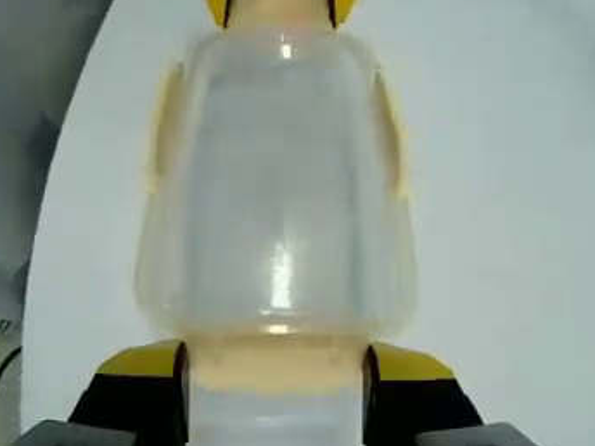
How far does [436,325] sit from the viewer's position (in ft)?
0.73

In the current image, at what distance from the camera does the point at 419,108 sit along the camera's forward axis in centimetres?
27.0

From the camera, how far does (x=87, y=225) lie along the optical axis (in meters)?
0.23

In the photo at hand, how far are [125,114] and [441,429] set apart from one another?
0.28 metres

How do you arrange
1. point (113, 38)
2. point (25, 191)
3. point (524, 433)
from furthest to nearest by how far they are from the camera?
point (113, 38) → point (25, 191) → point (524, 433)

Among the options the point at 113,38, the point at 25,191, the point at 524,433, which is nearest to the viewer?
the point at 524,433

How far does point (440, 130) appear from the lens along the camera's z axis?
0.27 meters

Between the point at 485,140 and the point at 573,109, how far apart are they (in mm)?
143

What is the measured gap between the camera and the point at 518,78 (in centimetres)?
29.1

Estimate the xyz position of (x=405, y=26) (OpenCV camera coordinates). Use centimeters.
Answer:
(10.6, -18.2, 30.0)

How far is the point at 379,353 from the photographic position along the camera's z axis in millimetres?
108

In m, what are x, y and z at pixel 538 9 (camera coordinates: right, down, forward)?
(0.319, -0.260, 0.336)

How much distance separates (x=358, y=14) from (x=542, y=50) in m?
0.22

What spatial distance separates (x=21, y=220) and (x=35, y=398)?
14.6 cm

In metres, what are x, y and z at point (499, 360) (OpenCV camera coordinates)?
(0.140, 0.098, 0.215)

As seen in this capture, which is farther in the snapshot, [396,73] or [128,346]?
[396,73]

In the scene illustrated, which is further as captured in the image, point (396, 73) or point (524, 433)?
point (396, 73)

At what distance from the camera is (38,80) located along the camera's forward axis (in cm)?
25.2

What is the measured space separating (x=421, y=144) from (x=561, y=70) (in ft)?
0.76

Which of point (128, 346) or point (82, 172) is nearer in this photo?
point (128, 346)

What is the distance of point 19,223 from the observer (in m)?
0.24

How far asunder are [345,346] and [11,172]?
28.7cm

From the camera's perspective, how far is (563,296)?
0.23 metres
